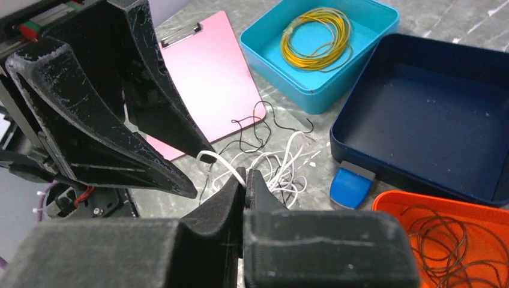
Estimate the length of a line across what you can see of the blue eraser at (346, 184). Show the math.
Actual size ≈ 4.2 cm
Edges: (334, 179), (367, 193)
Size in pixels = √((367 - 334)² + (193 - 179)²) = 36 px
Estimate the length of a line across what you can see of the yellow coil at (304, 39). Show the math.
Actual size ≈ 11.3 cm
Edges: (281, 39), (348, 39)
Size in pixels = 348 - 281 = 67 px
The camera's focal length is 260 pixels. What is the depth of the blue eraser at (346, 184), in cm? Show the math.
Depth = focal length · actual size / size in pixels = 260 · 4.2 / 36 = 30.3 cm
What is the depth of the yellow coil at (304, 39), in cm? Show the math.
Depth = focal length · actual size / size in pixels = 260 · 11.3 / 67 = 43.9 cm
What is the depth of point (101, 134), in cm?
13.1
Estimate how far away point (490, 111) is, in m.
0.325
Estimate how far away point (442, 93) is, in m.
0.352
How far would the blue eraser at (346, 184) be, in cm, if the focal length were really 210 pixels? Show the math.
Depth = focal length · actual size / size in pixels = 210 · 4.2 / 36 = 24.5 cm
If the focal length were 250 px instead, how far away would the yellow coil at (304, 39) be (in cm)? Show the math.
Depth = focal length · actual size / size in pixels = 250 · 11.3 / 67 = 42.2 cm
